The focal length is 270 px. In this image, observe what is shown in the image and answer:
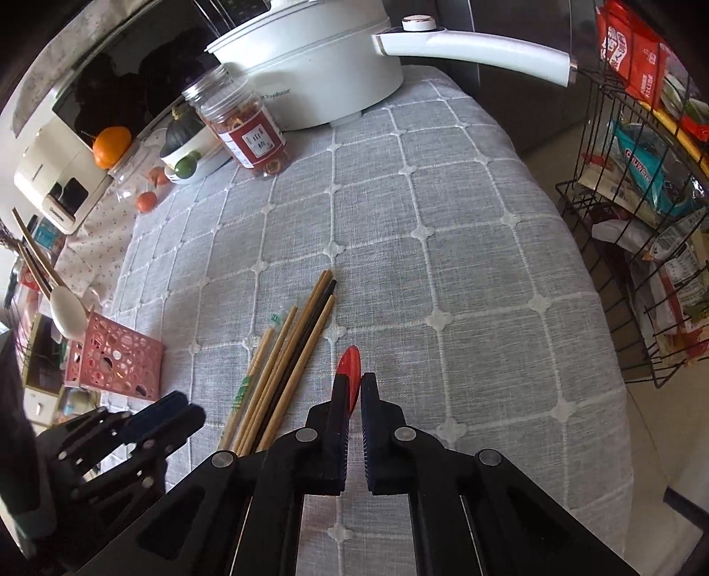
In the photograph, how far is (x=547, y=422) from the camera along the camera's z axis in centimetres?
12.2

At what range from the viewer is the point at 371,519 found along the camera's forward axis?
134 millimetres

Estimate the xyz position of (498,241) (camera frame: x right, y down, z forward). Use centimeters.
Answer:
(10.2, -5.1, 17.4)

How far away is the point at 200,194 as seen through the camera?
0.322 metres

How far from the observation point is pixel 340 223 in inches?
8.74

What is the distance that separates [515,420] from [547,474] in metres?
0.043

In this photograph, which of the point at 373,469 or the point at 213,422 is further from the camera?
the point at 213,422

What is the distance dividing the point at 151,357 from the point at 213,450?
0.411 ft

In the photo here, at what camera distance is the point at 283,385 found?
0.182 meters

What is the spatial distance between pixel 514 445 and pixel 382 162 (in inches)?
10.08

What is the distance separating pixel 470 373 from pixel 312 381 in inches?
4.10

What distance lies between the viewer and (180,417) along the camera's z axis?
13.3 cm

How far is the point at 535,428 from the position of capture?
0.124 m

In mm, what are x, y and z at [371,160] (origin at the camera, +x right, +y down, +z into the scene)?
(15, -150, 241)

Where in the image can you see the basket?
[113,361]

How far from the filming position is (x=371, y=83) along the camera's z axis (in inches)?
9.25

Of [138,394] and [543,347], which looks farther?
[138,394]

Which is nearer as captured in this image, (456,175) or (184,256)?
(456,175)
